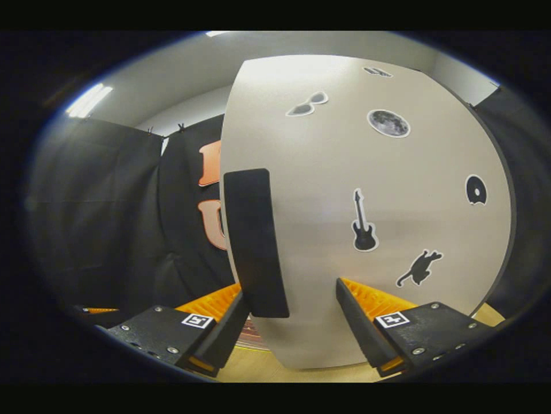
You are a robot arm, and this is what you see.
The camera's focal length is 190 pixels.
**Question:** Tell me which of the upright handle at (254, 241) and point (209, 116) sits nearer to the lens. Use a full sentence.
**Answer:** Looking at the upright handle at (254, 241) and point (209, 116), the camera sits closer to the upright handle at (254, 241).

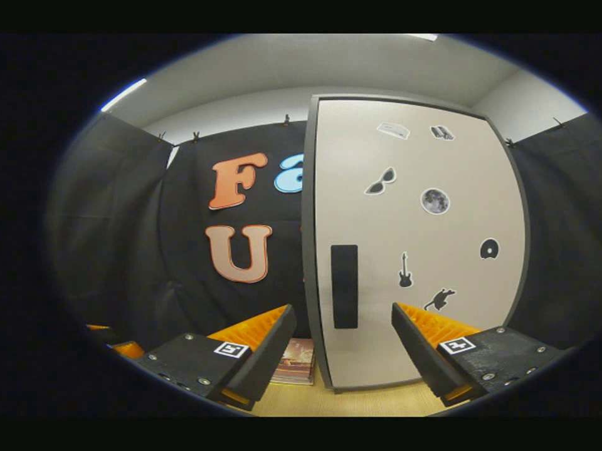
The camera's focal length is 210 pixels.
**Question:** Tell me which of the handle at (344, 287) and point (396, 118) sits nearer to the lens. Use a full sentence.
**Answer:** Looking at the handle at (344, 287) and point (396, 118), the camera sits closer to the handle at (344, 287).

